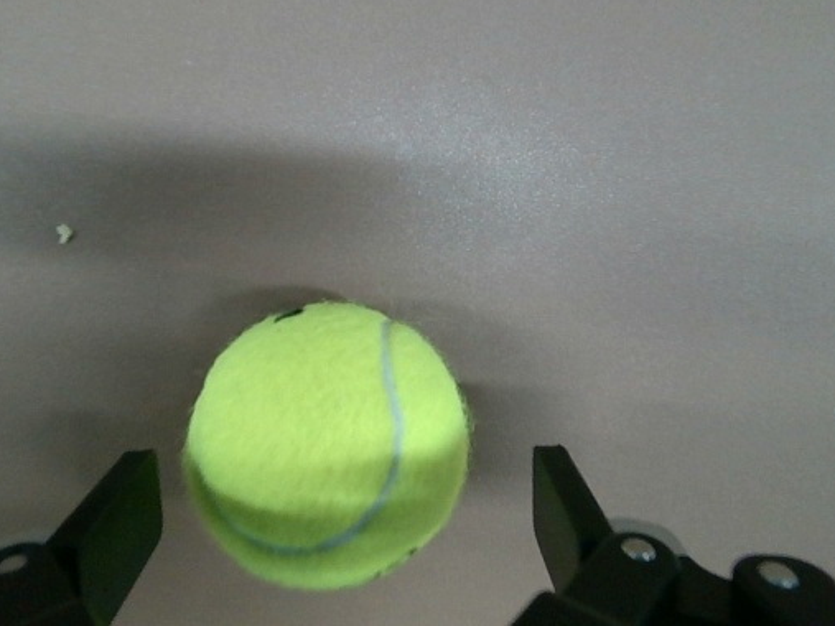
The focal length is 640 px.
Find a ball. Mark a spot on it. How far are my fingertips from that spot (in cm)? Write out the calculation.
Where the fingertips would meet: pixel (346, 465), depth ≈ 16.4 cm
Ball: pixel (328, 443), depth ≈ 13.0 cm
Ahead = object depth - fingertip depth = 13.0 - 16.4 = -3.4 cm
Right of the fingertips ≈ -0.2 cm
Down from the fingertips ≈ -1.7 cm
Total distance = √(ahead² + right² + down²) = √((-3.4)² + (-0.2)² + (-1.7)²) = 3.8 cm
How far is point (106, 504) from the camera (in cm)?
12.4
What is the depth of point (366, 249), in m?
0.19
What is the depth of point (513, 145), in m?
0.19
